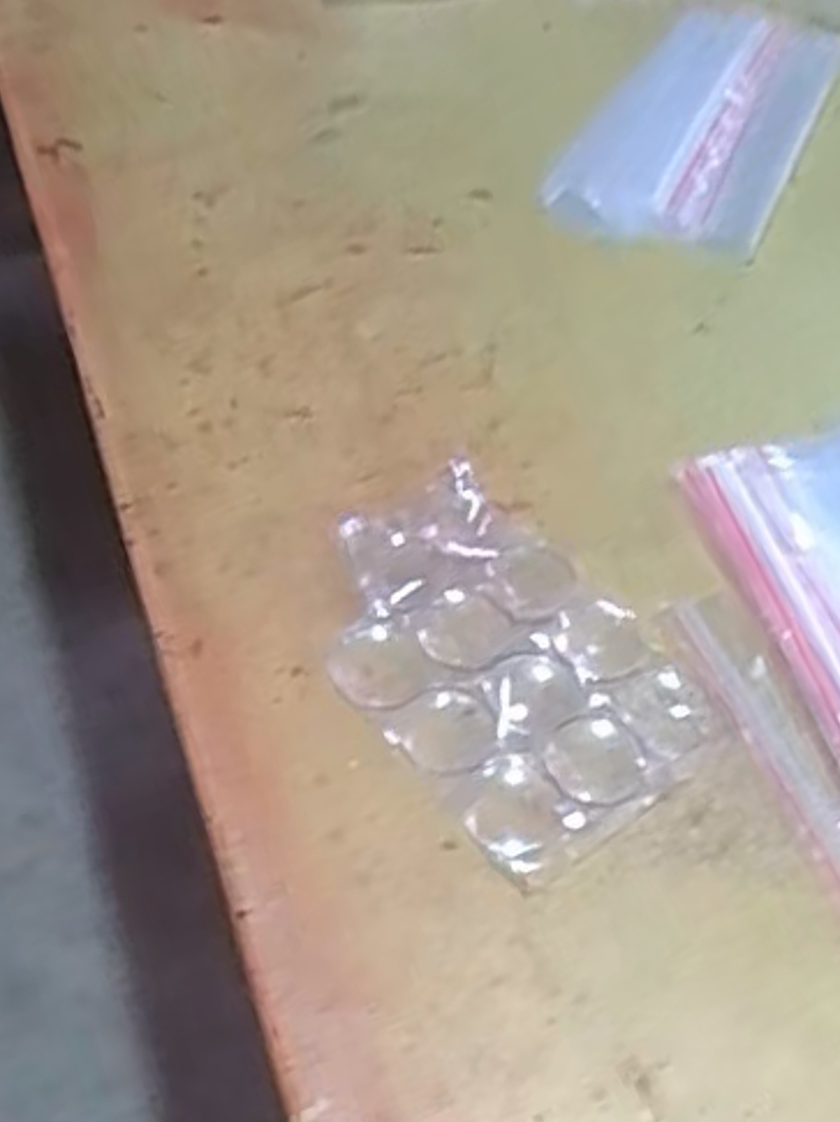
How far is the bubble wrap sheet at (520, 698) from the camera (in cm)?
41.0
